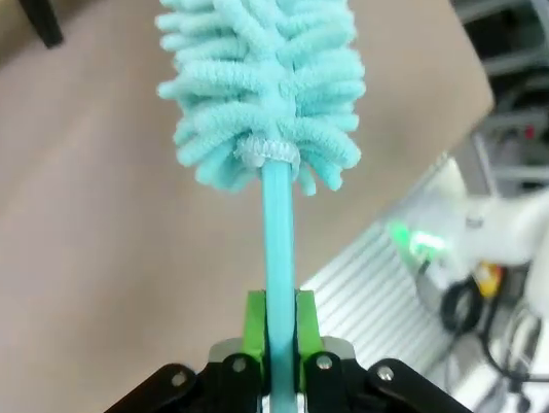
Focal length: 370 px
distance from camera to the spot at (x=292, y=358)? about 11.9 centimetres
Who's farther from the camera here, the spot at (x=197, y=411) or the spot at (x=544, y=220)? the spot at (x=544, y=220)
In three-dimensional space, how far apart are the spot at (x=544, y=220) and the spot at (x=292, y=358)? about 56.8 centimetres
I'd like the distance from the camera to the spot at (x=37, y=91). about 35.4 centimetres
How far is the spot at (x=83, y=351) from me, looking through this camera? about 39.4 centimetres
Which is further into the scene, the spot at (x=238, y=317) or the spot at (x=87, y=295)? the spot at (x=238, y=317)
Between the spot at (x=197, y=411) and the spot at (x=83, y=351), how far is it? about 38.6 centimetres
